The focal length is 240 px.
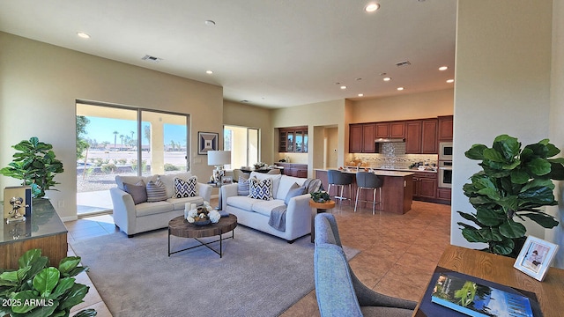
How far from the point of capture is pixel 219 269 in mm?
2793

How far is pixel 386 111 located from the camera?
25.9ft

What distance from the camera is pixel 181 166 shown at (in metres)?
6.29

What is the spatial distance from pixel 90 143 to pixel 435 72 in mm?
7508

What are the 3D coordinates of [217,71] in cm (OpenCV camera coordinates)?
(-148, -198, 553)

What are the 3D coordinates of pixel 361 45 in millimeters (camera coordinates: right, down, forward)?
(1335, -1895, 4047)

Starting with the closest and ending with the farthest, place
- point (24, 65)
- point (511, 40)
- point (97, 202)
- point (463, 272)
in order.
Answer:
point (463, 272) → point (511, 40) → point (24, 65) → point (97, 202)

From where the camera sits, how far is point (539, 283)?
1.16 metres

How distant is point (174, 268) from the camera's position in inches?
110

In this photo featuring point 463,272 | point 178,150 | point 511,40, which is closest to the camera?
point 463,272

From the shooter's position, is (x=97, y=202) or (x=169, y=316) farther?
(x=97, y=202)

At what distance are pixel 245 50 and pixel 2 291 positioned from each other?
13.7 feet

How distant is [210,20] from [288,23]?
3.56 ft

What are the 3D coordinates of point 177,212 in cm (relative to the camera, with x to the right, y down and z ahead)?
(-184, 95, 425)

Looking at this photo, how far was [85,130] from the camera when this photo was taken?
489cm

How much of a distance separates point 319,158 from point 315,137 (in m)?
0.82

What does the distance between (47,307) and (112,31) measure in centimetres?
406

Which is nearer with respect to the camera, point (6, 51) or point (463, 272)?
point (463, 272)

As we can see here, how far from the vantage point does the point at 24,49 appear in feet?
13.4

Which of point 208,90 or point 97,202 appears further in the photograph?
point 208,90

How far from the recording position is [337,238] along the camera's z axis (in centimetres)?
142

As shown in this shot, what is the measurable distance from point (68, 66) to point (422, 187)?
28.2 ft

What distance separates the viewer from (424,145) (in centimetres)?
692
